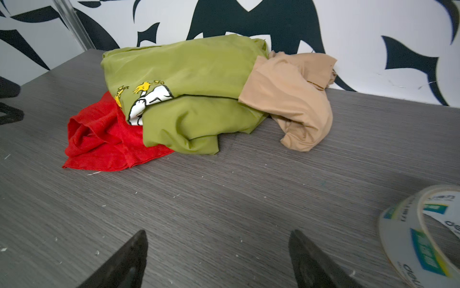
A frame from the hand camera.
- Say someone nudges the red cloth seen at [106, 144] straight toward the middle of the picture. Would it slide left or right?
= right
- Seen from the wrist camera, should the robot steer its gripper left or right to retreat from the tape roll?
= left
